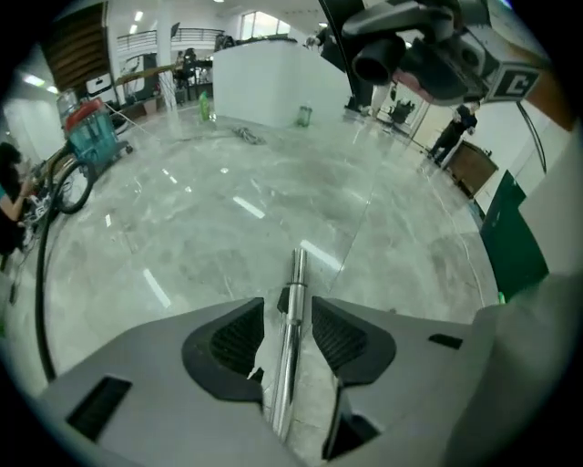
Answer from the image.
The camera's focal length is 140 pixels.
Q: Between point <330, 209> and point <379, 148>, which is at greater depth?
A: Point <379, 148>
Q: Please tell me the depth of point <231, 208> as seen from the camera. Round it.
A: ~34 cm
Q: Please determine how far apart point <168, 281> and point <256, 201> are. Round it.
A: ~28 cm
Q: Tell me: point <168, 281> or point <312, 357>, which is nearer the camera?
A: Point <312, 357>
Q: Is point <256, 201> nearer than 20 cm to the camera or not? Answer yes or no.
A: No
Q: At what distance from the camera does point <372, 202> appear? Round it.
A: ~45 cm
